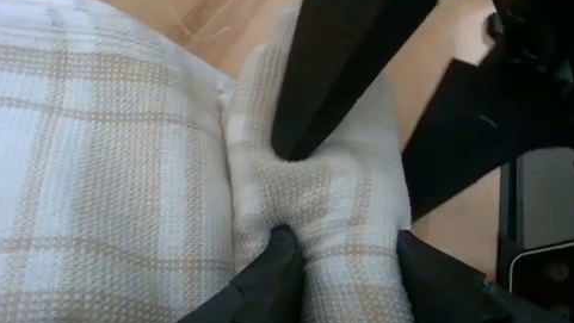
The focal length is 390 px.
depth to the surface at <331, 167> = 11.0 centimeters
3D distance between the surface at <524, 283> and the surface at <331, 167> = 9.5 centimeters
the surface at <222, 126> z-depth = 13.1 centimeters
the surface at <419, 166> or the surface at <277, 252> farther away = the surface at <419, 166>
